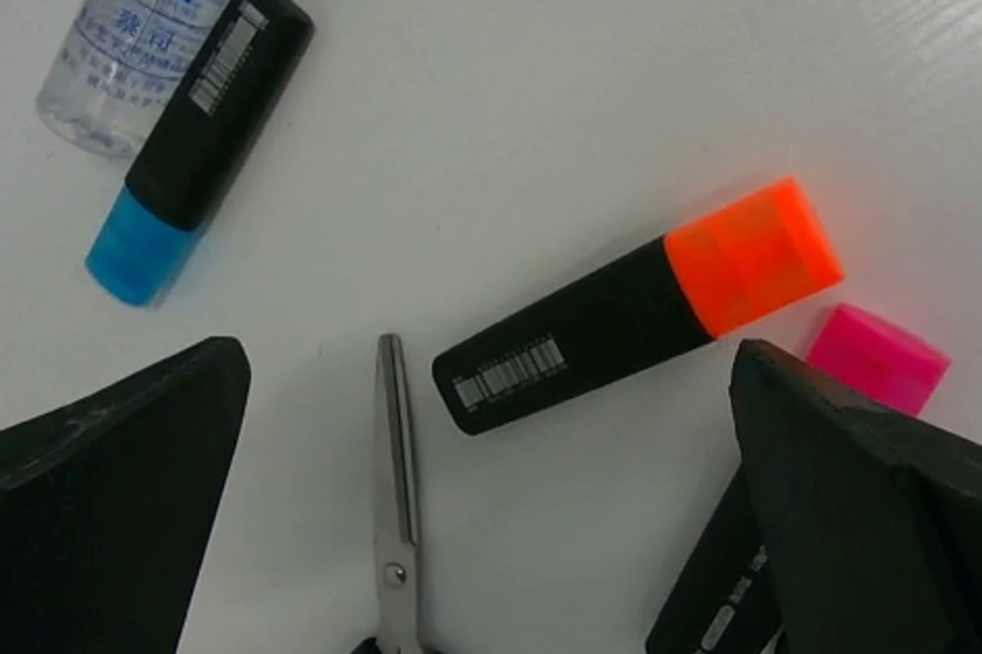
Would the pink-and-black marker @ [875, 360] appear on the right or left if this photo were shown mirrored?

left

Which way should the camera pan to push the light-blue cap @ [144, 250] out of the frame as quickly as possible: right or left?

right

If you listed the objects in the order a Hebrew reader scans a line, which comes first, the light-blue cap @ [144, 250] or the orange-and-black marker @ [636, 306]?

the orange-and-black marker

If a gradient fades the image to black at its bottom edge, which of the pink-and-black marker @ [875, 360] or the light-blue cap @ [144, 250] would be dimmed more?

the pink-and-black marker

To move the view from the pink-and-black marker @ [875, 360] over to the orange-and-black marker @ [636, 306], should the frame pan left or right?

left

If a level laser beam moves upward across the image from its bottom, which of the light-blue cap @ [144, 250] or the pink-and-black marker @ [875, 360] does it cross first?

the pink-and-black marker

